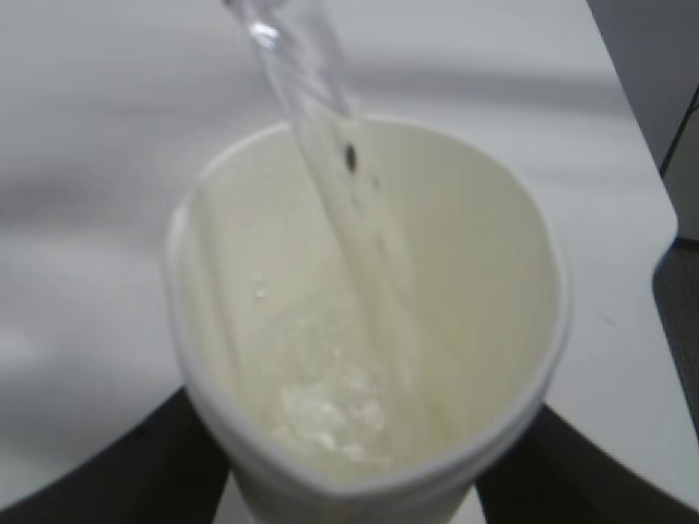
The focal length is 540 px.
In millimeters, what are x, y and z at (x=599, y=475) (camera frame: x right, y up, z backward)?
(36, -33, -78)

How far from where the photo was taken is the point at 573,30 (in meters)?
0.487

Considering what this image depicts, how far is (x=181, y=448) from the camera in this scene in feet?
0.276

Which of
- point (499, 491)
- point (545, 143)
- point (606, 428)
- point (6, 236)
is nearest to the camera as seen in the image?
point (499, 491)

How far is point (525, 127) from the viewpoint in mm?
365

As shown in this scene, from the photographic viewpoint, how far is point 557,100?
0.392 meters

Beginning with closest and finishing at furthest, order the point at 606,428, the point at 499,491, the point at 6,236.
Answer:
1. the point at 499,491
2. the point at 606,428
3. the point at 6,236

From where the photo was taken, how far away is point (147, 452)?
3.16 inches

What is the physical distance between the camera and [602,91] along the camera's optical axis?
40.1 centimetres

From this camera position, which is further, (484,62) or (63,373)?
(484,62)

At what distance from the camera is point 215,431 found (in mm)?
100

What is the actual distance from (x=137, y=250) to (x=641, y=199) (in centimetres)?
27.5

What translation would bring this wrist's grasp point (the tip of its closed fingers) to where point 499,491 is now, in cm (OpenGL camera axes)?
(2.6, -1.5, 1.9)

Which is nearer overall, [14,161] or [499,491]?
[499,491]

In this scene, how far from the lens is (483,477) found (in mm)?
110

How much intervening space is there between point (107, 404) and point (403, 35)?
1.292ft

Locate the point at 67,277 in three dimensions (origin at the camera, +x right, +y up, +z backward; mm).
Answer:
(-132, -16, -253)

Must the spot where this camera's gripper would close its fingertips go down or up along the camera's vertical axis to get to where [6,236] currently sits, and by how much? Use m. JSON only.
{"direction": "up", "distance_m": 0.036}

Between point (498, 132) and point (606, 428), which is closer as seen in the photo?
point (606, 428)

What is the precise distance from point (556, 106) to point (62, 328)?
0.338 meters

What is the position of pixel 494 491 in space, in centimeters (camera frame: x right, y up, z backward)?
(2.8, -4.8, -10.4)

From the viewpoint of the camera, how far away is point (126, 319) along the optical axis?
0.236 metres

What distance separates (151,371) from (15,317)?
0.070 metres

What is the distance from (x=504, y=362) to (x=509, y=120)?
297 millimetres

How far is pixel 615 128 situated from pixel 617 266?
139 millimetres

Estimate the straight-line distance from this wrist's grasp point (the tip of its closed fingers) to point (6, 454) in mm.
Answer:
147

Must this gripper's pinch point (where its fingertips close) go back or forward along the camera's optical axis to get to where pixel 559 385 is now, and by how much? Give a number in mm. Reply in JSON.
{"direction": "forward", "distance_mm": 98}
